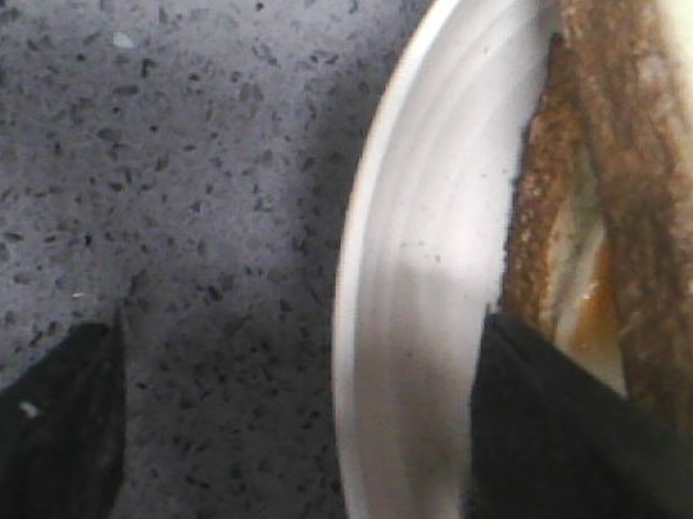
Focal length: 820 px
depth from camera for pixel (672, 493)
about 0.076m
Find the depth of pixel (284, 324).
about 0.144m
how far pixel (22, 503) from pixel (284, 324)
about 0.068m
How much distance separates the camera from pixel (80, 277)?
about 0.132m
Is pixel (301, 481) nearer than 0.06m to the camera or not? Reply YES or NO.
NO
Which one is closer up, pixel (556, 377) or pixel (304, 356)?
pixel (556, 377)
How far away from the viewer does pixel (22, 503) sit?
about 0.080m
